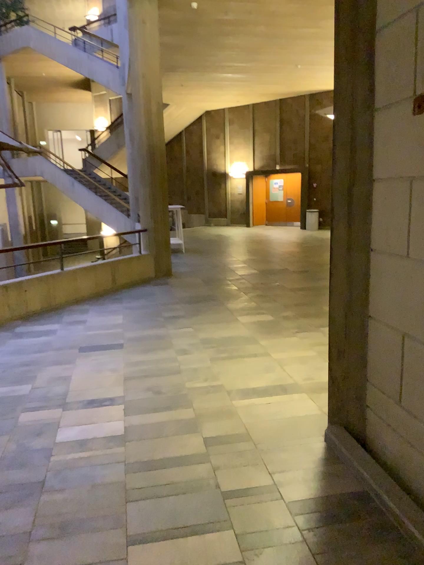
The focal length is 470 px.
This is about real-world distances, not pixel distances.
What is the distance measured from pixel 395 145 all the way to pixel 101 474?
7.93ft

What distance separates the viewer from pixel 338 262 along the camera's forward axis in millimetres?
2916

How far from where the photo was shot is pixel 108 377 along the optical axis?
4.07m

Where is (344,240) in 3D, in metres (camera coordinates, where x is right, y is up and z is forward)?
(0.81, 0.22, 2.86)

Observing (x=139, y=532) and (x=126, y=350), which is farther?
(x=126, y=350)

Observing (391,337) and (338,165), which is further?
(338,165)

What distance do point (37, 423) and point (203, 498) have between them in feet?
4.77

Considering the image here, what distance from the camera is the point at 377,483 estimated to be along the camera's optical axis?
244cm

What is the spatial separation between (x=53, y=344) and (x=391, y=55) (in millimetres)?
4117

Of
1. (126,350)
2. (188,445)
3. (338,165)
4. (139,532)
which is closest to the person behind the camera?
(139,532)

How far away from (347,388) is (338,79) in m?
1.88

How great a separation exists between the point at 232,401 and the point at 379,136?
6.97 feet

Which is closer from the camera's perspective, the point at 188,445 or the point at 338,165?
the point at 338,165

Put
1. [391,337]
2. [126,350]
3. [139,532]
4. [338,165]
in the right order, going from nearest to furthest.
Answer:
[139,532] → [391,337] → [338,165] → [126,350]

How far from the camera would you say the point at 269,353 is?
4.53 metres

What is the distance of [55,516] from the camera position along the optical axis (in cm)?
235

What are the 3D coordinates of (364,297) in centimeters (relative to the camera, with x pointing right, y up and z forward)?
(93, -13, 284)

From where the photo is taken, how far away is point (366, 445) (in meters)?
2.89

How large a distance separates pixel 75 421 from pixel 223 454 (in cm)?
113

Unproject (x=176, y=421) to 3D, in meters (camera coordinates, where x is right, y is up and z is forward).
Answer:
(-0.24, -1.01, 3.28)

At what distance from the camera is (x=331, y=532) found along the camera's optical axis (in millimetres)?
2197

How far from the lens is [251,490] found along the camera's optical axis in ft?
8.24

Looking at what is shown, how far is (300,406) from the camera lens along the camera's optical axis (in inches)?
135
